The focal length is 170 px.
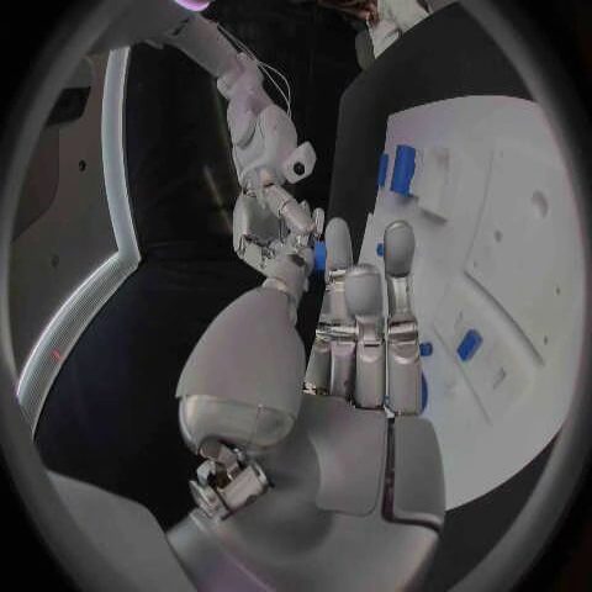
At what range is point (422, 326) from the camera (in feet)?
0.615

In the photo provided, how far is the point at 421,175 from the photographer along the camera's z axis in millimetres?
161

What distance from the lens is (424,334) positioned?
18.2 centimetres

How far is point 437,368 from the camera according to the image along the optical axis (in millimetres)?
157

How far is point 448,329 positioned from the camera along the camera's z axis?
0.143m

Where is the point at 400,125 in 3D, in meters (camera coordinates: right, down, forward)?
(0.169, -0.229, 0.193)

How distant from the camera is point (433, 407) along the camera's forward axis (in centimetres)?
15.0

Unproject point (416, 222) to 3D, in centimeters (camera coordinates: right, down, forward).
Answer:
(16.8, -8.5, 19.8)

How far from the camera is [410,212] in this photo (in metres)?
0.210

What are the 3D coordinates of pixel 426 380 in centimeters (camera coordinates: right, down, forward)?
(16.6, 8.8, 17.1)

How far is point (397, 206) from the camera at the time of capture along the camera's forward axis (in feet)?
0.782

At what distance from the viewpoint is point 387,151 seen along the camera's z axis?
0.237 metres
